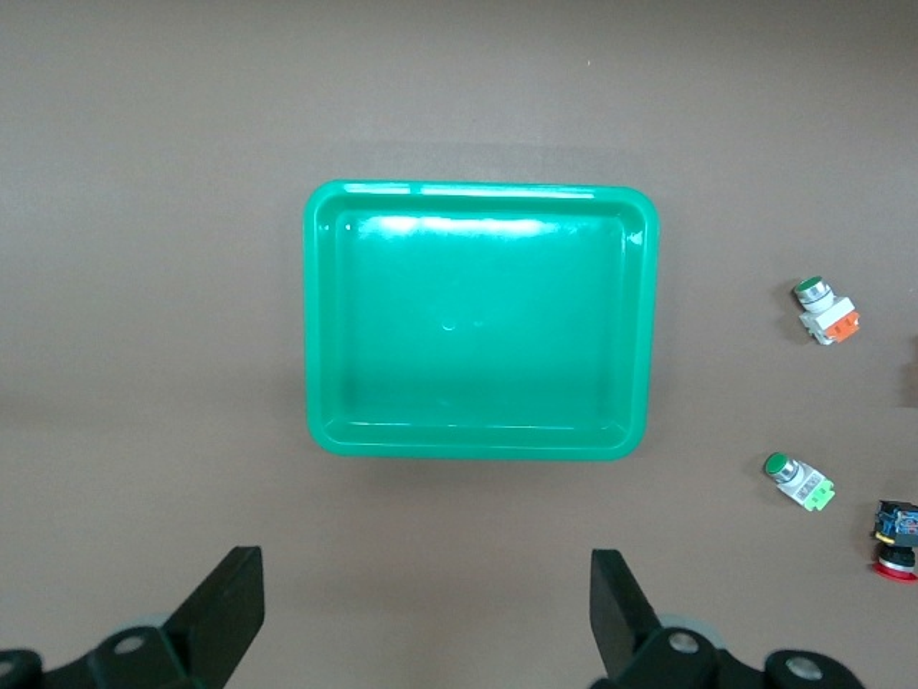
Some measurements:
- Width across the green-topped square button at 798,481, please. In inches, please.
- To fit around the green-topped square button at 798,481, the fingers should spread 1.5 in.
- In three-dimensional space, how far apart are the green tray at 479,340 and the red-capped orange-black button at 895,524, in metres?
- The distance from the green tray at 479,340 to the red-capped orange-black button at 895,524 is 0.466 m.
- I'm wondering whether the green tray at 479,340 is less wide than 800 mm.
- yep
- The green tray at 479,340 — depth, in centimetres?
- Measured from the camera, the green tray at 479,340 is 55.6 cm away.
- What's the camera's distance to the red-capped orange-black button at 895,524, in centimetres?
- The estimated depth of the red-capped orange-black button at 895,524 from the camera is 56.4 cm.
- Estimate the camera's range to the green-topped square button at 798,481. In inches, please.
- Seen from the camera, the green-topped square button at 798,481 lies at a depth of 21.9 in.
